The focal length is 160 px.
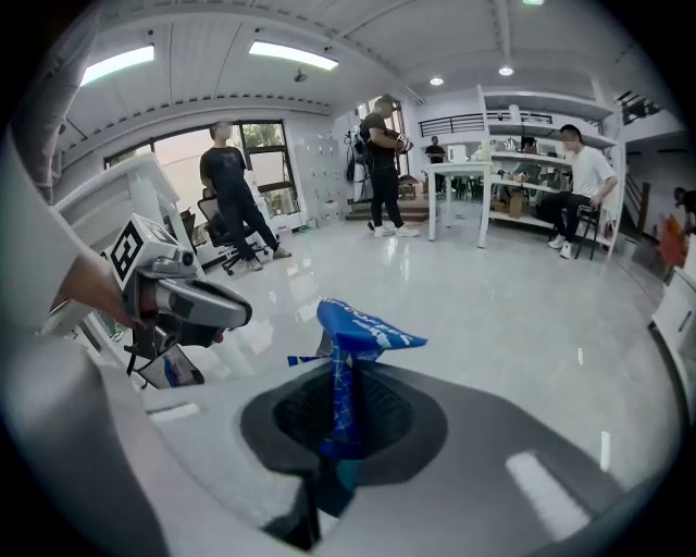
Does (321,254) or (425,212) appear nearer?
(321,254)

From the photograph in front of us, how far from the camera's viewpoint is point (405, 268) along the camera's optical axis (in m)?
1.150

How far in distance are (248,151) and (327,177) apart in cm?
173.9

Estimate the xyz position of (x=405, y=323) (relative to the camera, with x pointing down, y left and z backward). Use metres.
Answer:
(0.204, -0.241, -0.687)

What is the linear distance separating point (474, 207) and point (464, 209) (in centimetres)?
14.1

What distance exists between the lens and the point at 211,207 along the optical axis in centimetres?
168.4

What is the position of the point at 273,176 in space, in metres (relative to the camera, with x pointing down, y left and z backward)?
(-2.197, 1.673, -3.063)

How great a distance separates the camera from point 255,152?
2588 mm

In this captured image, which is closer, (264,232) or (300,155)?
(264,232)

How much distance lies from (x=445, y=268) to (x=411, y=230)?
90.2cm

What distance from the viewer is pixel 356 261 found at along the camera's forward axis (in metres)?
1.389

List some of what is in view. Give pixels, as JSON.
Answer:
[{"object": "packet", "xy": [364, 326]}]

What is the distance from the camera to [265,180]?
2.973 meters

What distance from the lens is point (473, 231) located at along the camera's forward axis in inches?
68.72

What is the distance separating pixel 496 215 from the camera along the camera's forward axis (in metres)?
1.761

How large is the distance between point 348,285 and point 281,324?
0.475 m

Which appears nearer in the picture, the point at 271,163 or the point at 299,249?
the point at 299,249

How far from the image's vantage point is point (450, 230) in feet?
6.200
